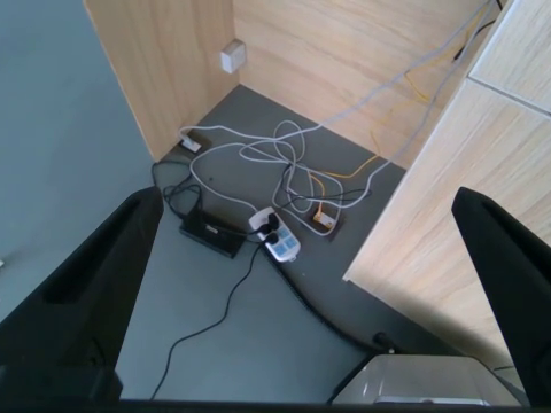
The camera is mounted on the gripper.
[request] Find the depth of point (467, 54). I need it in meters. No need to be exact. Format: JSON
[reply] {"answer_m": 0.84}
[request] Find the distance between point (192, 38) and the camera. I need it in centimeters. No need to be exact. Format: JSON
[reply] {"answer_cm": 106}
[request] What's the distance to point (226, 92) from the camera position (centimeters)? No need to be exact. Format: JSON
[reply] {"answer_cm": 132}
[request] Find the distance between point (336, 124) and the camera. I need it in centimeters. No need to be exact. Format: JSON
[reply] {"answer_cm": 124}
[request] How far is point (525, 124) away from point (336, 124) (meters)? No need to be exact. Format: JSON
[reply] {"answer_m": 0.84}
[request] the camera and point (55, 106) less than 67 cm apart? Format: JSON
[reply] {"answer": false}
